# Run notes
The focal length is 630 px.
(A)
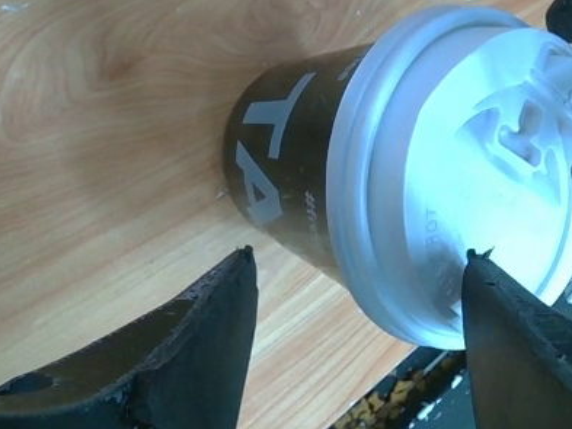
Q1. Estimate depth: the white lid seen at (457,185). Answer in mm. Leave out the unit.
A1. 142

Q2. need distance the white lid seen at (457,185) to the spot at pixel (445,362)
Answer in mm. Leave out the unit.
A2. 212

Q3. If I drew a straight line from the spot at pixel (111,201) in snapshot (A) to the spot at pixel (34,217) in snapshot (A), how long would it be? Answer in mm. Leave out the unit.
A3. 23

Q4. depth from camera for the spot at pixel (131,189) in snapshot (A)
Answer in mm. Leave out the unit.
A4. 213

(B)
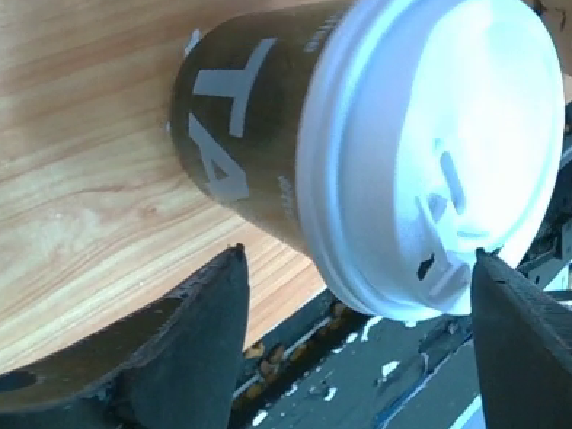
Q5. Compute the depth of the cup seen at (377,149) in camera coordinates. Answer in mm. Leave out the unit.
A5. 127

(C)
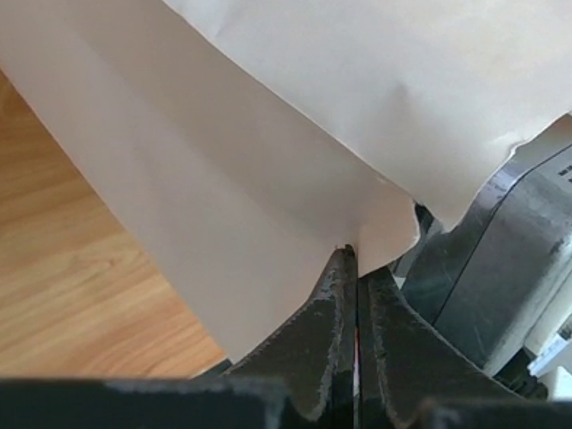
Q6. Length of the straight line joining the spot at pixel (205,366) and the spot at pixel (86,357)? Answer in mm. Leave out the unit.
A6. 67

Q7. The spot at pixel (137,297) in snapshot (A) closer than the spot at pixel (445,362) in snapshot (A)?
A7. yes

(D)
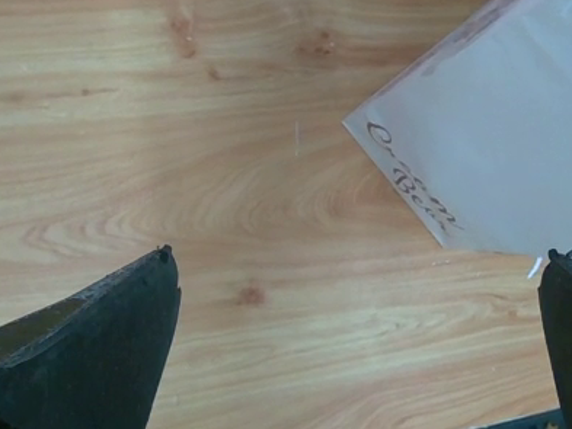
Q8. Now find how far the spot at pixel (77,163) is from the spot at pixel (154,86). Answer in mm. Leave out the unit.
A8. 65

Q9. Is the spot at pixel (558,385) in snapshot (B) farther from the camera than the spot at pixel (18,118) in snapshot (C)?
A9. no

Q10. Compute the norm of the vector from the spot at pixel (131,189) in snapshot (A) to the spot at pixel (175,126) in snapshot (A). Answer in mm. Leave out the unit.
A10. 25

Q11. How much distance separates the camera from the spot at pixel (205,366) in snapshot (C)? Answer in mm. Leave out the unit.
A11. 370

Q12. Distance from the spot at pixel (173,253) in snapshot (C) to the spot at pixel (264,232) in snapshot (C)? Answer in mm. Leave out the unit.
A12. 50

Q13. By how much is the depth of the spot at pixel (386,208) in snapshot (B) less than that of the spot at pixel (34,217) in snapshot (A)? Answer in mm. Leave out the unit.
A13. 70

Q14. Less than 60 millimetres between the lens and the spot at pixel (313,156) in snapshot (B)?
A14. no

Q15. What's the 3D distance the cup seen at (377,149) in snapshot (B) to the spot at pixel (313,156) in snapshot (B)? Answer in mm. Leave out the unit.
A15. 14

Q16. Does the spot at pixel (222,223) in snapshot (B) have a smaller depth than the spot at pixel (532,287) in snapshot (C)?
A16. no

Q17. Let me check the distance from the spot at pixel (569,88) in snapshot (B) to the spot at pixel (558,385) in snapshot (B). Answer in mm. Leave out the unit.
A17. 346

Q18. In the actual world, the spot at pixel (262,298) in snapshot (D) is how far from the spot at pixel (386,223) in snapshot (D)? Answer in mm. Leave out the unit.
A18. 96

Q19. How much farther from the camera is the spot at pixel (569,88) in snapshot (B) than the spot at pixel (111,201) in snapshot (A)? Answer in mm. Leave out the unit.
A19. 169

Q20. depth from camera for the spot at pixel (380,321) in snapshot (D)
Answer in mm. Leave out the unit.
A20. 418

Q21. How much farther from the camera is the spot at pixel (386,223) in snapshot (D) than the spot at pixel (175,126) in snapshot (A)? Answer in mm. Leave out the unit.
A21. 204

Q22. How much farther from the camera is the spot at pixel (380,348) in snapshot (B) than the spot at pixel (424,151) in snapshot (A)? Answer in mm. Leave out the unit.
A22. 186

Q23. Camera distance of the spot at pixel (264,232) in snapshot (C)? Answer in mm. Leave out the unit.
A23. 148

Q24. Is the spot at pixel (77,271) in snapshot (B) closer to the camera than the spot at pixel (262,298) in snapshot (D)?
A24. yes

